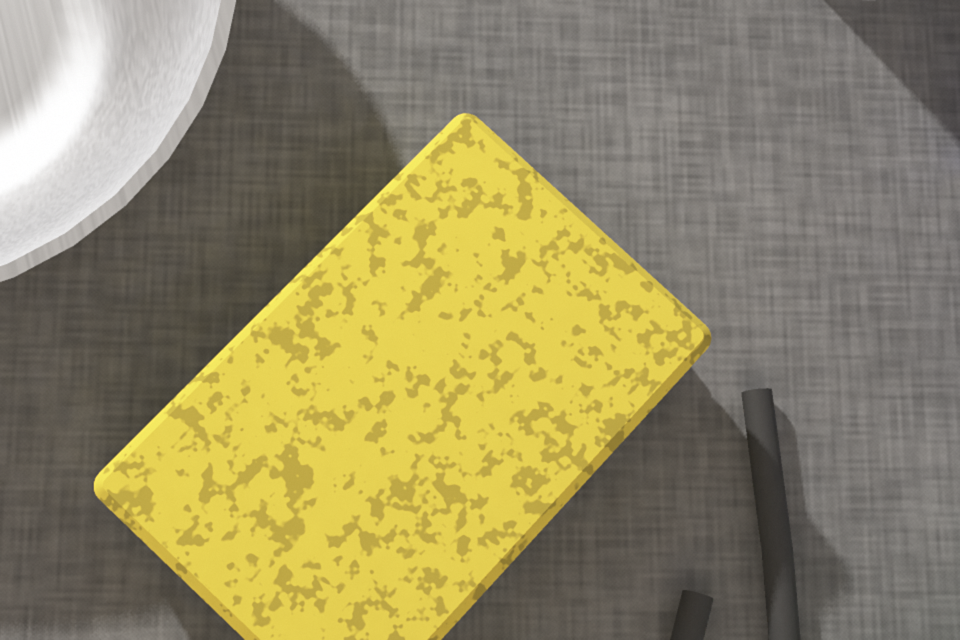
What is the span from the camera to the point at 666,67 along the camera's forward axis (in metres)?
0.382

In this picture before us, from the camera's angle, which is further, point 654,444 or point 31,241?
point 654,444

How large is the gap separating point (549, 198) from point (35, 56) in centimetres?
11.8

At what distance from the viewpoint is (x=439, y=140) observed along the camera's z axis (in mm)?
344

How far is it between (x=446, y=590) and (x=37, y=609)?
8.8 centimetres

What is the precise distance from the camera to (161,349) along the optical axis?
360 millimetres

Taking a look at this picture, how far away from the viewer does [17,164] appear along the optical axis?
0.360m

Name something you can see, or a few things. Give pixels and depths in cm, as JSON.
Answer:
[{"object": "sponge", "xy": [406, 406], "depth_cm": 33.1}]

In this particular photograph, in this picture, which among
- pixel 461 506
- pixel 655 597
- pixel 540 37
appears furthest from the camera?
pixel 540 37

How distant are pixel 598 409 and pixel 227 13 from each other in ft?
0.355

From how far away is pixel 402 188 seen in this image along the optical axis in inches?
13.39

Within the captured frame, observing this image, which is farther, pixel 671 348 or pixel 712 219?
pixel 712 219

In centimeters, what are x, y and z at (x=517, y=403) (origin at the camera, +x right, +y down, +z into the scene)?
(0.7, 1.6, 33.3)

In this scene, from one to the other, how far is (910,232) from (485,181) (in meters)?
0.102

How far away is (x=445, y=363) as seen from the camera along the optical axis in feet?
1.094

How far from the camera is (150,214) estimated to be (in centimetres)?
36.6

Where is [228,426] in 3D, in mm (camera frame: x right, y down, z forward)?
(-49, 21, 327)

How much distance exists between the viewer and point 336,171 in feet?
1.217
